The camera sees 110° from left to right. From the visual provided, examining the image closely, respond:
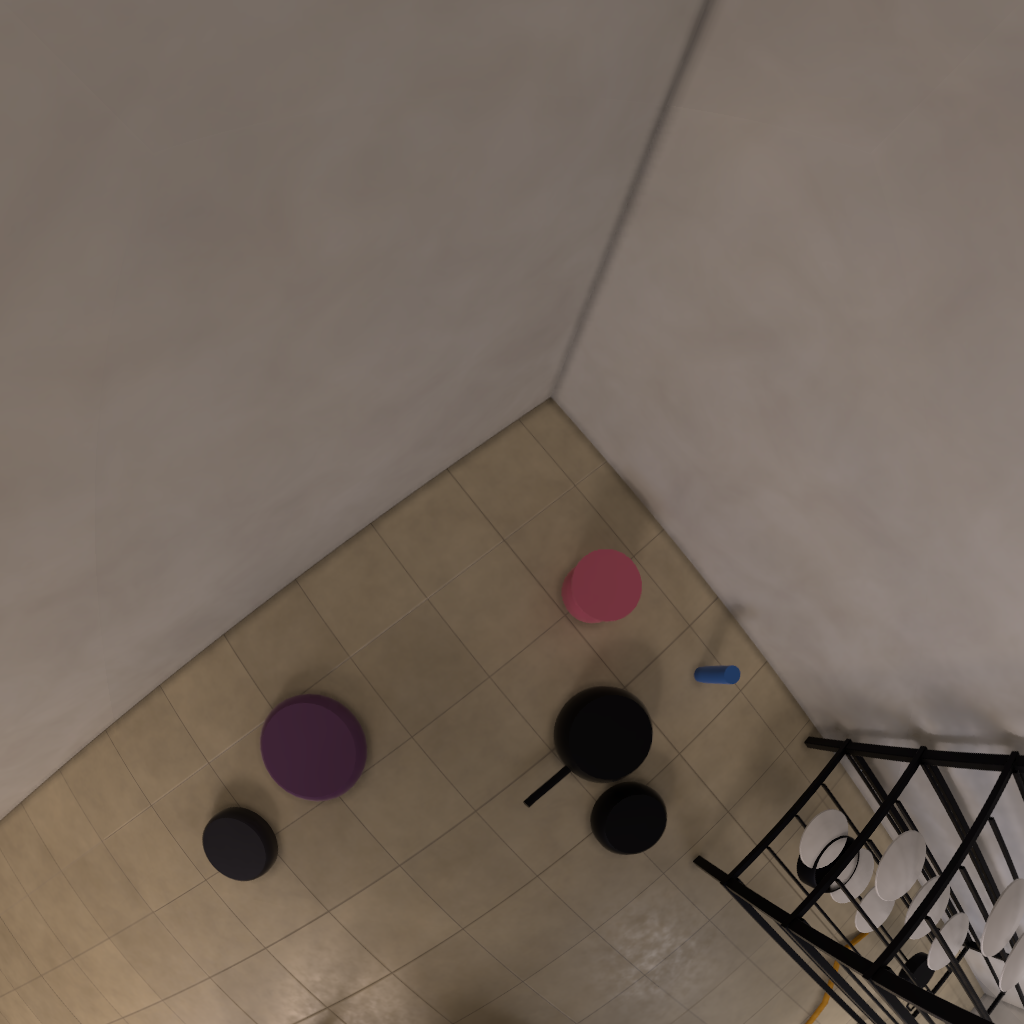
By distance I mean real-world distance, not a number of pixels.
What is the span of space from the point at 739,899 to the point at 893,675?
1.073 metres

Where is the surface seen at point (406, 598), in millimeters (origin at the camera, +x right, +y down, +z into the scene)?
(-426, 350, 2099)

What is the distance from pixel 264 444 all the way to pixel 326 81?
32.54 inches

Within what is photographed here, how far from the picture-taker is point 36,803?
1.560m

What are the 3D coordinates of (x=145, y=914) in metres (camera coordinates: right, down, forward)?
(-1.680, 1.845, 1.517)

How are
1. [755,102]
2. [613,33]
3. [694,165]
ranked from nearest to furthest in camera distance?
[613,33]
[755,102]
[694,165]

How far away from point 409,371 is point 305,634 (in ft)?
4.033

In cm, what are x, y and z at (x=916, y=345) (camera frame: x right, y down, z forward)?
(85.4, -35.1, 85.6)

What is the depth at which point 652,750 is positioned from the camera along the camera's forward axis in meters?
2.038

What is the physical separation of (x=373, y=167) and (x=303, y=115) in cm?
17.5

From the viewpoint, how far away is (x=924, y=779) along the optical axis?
5.090 feet

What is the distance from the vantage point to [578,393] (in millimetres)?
2204

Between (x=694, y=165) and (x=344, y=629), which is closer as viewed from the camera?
(x=694, y=165)

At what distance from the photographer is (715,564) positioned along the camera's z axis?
2.119 m

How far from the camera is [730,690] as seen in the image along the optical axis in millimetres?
2146

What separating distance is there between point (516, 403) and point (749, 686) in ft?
5.359

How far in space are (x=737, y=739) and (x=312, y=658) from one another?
1.868m

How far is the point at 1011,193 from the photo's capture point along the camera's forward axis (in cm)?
48.8

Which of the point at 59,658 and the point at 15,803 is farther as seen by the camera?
the point at 15,803

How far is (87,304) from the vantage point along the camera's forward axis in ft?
1.682

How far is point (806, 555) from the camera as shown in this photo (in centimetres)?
158.2

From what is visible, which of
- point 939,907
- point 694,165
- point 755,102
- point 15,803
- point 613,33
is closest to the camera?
point 613,33

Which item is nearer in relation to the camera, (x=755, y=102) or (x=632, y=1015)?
(x=755, y=102)
